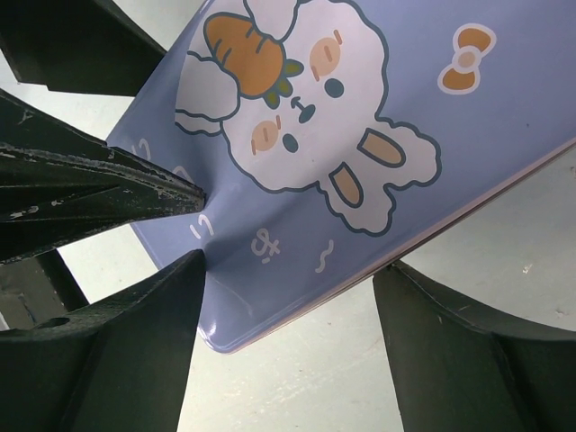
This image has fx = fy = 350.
Q1. Is the spot at 220,127 at a shallower depth than the spot at 182,21? True or false?
A1. true

Q2. How far is the spot at 138,358 from me, looking through this camera?
A2. about 3.3 inches

Q3. Find the depth of the spot at 283,126.
A3. about 5.0 inches

Q4. Guess how far the spot at 314,140 is from the lens.
A4. about 4.9 inches

